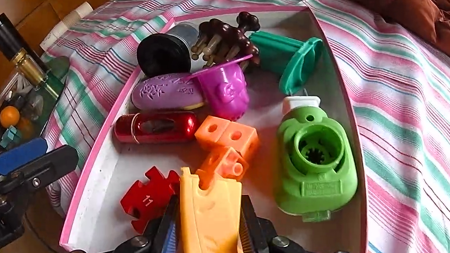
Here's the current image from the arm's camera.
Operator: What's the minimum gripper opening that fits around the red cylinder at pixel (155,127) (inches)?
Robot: 1.0 in
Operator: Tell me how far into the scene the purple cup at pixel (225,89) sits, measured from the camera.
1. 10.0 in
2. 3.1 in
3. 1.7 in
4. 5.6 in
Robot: 4
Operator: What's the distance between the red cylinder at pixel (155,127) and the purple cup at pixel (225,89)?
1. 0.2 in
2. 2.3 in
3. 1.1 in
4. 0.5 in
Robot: 2
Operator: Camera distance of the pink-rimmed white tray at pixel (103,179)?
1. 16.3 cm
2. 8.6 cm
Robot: 1
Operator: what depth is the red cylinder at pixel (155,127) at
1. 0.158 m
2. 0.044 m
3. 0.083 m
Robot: 1
